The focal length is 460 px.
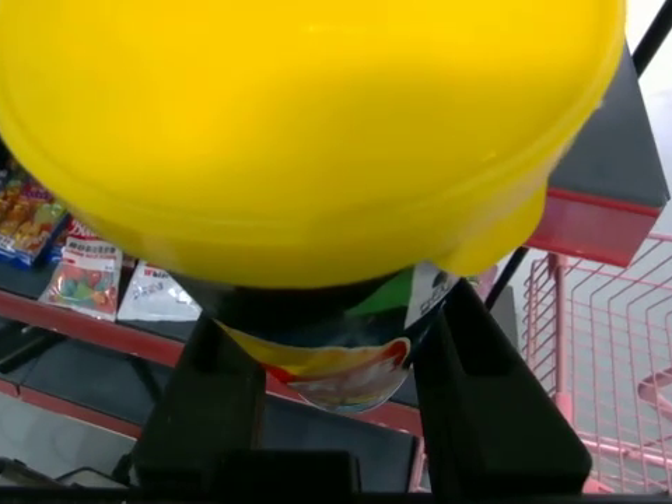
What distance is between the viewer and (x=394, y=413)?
0.63m

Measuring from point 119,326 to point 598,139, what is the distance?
0.62 meters

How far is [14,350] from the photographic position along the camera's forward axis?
38.49 inches

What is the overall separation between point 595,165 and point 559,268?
259 millimetres

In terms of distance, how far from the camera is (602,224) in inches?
11.40

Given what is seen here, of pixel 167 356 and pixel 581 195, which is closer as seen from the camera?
pixel 581 195

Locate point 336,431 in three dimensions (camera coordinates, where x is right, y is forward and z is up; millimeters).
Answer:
(-2, 964, -378)

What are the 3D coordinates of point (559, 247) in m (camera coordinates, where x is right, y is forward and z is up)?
(0.139, 0.301, 0.003)

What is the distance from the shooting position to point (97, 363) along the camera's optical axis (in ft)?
3.30

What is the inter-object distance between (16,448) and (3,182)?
61.4cm

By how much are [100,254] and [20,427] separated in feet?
2.00

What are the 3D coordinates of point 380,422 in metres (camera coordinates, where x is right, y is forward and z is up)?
(0.058, 0.635, -0.234)

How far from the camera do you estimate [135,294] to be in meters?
0.66

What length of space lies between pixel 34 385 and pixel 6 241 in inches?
17.93

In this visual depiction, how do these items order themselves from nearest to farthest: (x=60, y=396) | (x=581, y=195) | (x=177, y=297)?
(x=581, y=195) < (x=177, y=297) < (x=60, y=396)

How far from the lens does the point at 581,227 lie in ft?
0.96

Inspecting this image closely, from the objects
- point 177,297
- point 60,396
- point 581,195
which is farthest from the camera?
point 60,396

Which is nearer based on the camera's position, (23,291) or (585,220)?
(585,220)

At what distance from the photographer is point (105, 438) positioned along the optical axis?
3.181 feet

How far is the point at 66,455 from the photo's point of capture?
952 millimetres

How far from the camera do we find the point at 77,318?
657 millimetres

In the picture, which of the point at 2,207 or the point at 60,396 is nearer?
the point at 2,207

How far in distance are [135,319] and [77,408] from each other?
18.83 inches
